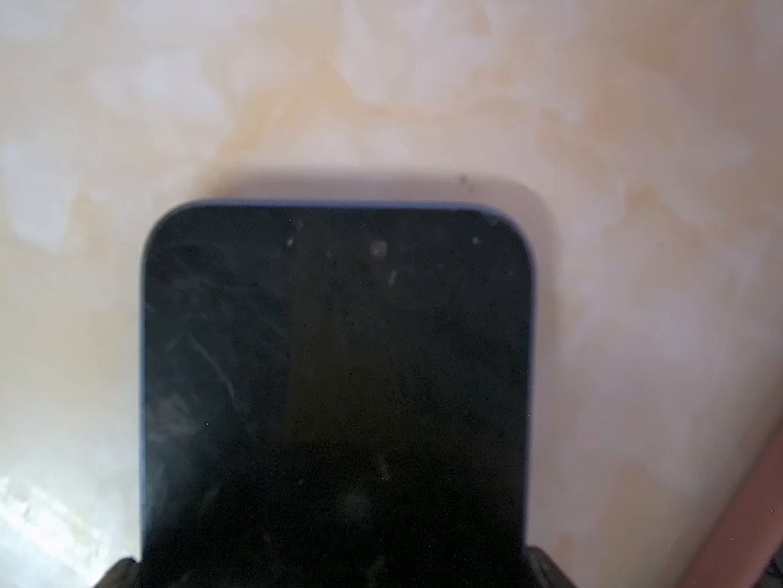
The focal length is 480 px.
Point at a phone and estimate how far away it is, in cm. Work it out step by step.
Pixel: (337, 328)
Opposite edges: (143, 478), (525, 479)
Span in the image = √((525 - 143)² + (479 - 478)²) = 382 px
Actual span ≈ 6.9 cm
Depth = focal length × actual span / span in the image = 480 × 6.9 / 382 = 8.7 cm
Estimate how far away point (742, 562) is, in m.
0.087
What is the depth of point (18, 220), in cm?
9.8
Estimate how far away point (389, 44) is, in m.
0.094
